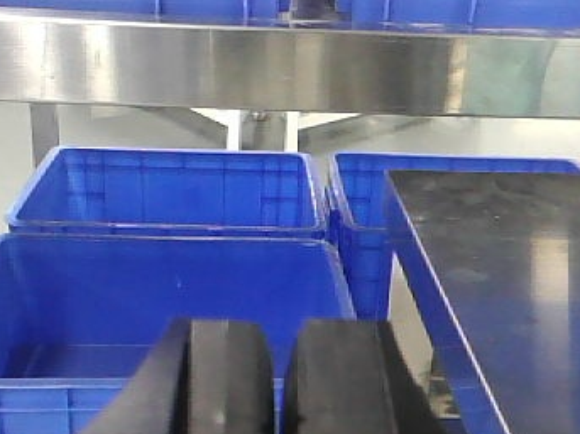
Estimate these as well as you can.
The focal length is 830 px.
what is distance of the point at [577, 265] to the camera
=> ~49.6 centimeters
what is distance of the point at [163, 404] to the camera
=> ~9.5 centimeters
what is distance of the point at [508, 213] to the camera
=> ~56.2 centimeters
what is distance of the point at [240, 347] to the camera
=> ~11.2 centimeters
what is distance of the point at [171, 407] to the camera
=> ~9.4 centimeters
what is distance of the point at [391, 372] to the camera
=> ~10.4 centimeters
